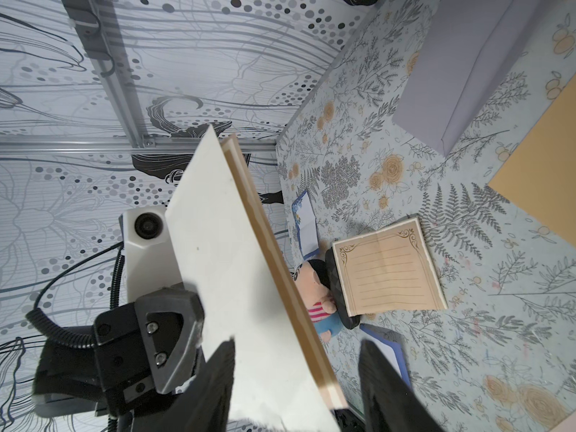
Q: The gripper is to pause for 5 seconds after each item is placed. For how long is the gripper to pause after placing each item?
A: 5 seconds
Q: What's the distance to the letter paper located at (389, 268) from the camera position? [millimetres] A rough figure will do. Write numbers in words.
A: Four hundred twenty-six millimetres
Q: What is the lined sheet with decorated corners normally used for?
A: It is normally used for writing letters or notes.
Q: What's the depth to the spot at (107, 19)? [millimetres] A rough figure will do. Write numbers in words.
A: Three hundred eighty-four millimetres
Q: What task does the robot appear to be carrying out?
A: Handling items on a patterned tabletop
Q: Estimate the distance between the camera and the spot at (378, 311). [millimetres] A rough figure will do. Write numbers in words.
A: Four hundred thirty-six millimetres
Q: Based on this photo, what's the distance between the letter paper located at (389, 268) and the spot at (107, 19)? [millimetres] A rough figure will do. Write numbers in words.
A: Five hundred ninety-two millimetres
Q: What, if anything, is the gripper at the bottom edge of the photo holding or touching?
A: The gripper's dark fingers appear to be on either side of a white panel with a light brown edge, although it is unclear whether they are touching it.
